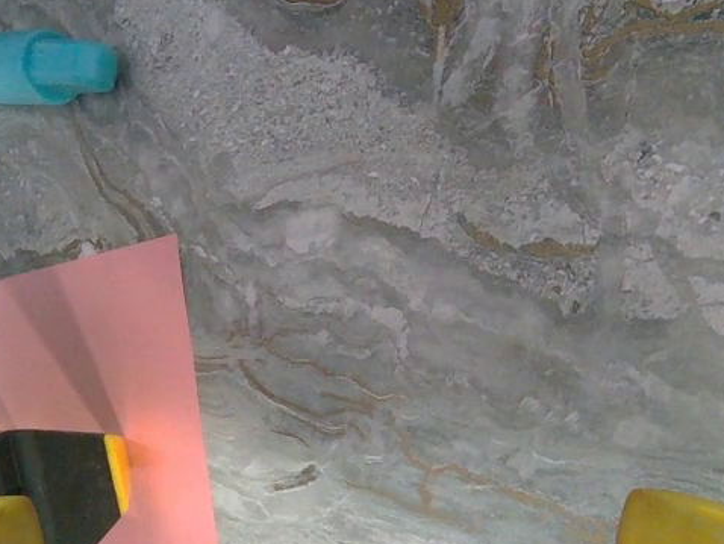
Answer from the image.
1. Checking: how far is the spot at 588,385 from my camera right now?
16.4 cm
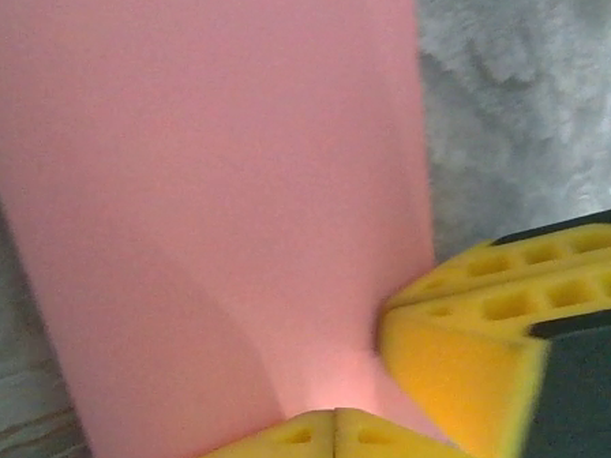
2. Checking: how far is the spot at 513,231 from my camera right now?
17.2 cm
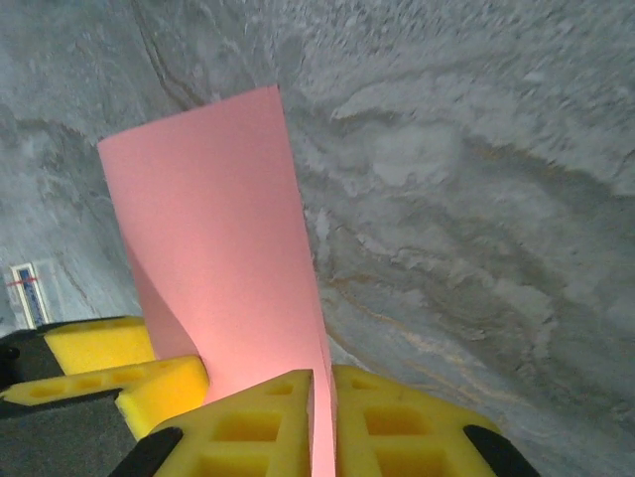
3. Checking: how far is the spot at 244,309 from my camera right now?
14.8 cm
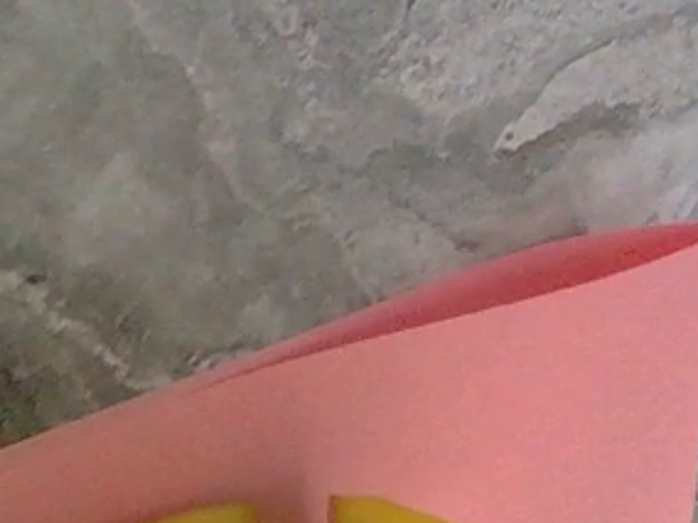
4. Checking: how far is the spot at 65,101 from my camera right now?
7.0 cm
